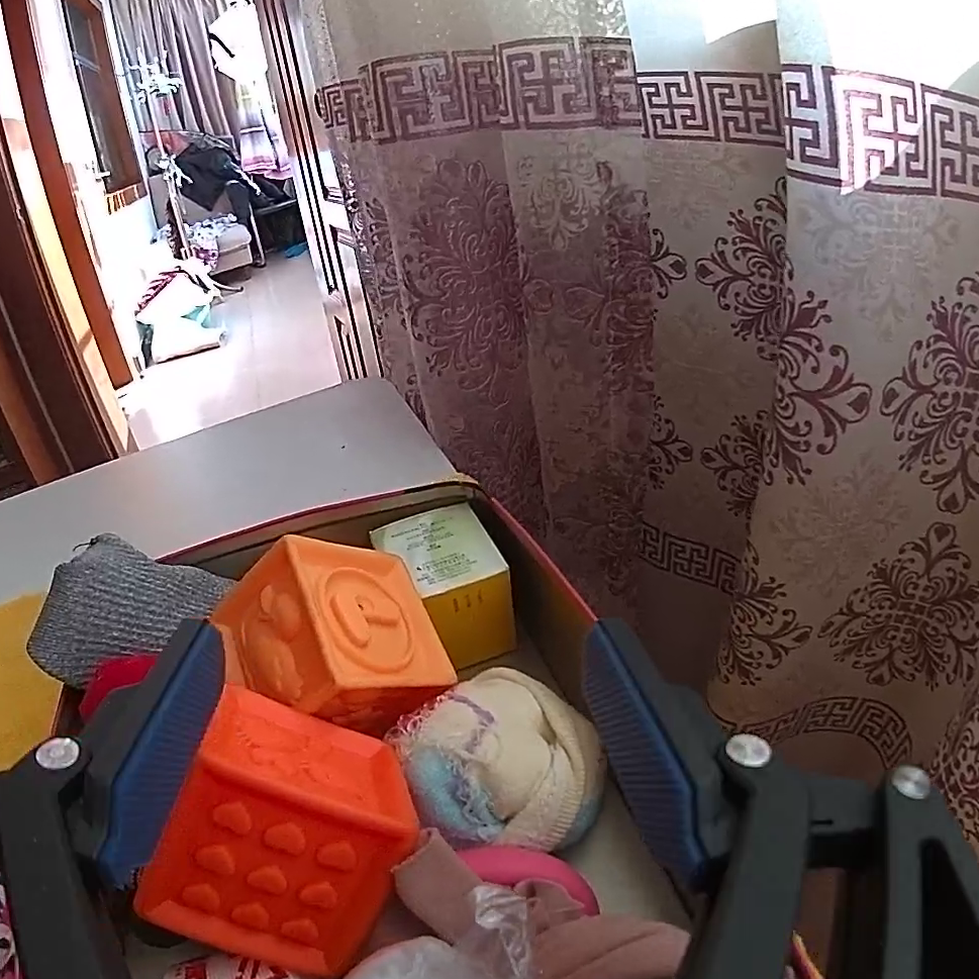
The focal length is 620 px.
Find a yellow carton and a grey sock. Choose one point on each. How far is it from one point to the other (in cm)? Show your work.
Yellow carton: at (455, 573), depth ≈ 22.6 cm
Grey sock: at (111, 619), depth ≈ 18.6 cm
Offset across the image ≈ 11.7 cm
Depth offset = 22.6 − 18.6 = 4.0 cm
Total distance = √(offset across the image² + depth offset²) = √(11.7² + 4.0²) = 12.4 cm
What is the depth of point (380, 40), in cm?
27.6
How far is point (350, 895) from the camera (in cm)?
11.4
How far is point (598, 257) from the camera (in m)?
0.308
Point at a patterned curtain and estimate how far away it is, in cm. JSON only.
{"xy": [867, 381], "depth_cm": 21.5}
